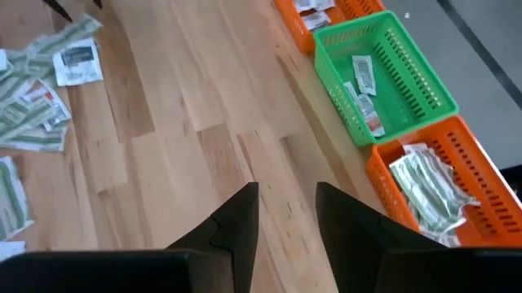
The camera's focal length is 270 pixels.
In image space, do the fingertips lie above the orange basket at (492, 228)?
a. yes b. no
a. yes
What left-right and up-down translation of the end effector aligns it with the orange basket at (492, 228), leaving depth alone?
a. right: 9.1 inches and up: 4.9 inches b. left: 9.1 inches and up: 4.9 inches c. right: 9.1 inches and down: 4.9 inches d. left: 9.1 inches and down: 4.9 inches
c. right: 9.1 inches and down: 4.9 inches
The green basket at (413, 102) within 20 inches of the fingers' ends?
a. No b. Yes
b. Yes
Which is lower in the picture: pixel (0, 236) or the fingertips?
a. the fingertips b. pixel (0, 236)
b. pixel (0, 236)
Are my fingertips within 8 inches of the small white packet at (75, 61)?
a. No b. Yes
a. No
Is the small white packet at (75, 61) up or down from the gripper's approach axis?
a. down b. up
b. up
